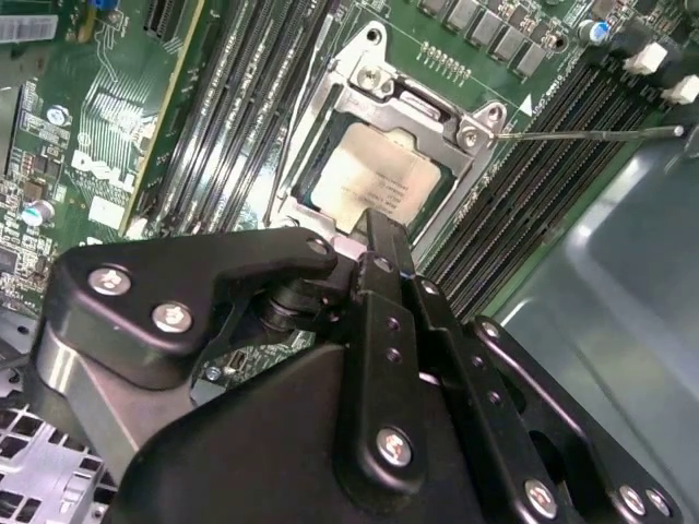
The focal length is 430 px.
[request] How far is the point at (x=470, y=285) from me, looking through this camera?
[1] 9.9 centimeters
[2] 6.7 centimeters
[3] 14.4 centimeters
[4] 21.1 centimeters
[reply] [4] 21.1 centimeters
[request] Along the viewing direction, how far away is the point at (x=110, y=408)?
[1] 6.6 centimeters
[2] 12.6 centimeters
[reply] [1] 6.6 centimeters
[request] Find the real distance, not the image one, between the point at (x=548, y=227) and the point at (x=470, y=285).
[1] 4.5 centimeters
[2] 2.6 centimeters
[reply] [1] 4.5 centimeters
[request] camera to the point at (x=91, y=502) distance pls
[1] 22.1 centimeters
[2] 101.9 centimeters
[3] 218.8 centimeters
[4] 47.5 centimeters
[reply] [1] 22.1 centimeters
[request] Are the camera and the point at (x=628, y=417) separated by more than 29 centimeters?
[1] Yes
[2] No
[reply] [2] No
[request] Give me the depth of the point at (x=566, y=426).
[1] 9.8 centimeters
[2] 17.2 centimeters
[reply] [1] 9.8 centimeters
